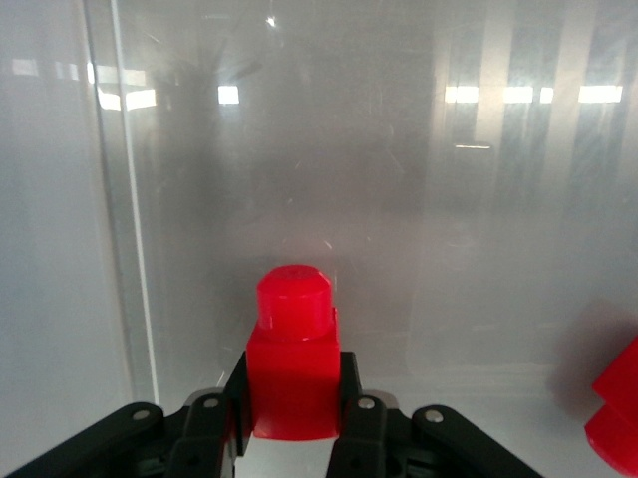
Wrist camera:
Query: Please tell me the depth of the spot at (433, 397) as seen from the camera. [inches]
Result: About 7.0 inches.
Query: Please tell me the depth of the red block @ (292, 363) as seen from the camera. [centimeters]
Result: About 12.7 centimeters.
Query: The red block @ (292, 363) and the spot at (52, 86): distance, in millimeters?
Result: About 134 millimeters.
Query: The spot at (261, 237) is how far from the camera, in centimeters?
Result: About 15.9 centimeters.
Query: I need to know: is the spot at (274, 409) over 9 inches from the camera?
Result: No.
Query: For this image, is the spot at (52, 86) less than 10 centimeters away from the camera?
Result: No.
